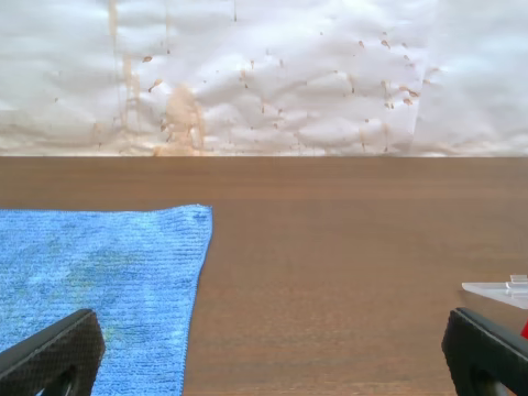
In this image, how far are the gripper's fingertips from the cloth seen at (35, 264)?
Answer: 361 mm
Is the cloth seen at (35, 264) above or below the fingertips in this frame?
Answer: above
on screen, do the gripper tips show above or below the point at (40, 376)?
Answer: above
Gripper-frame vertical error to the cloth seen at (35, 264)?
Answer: 150 mm down
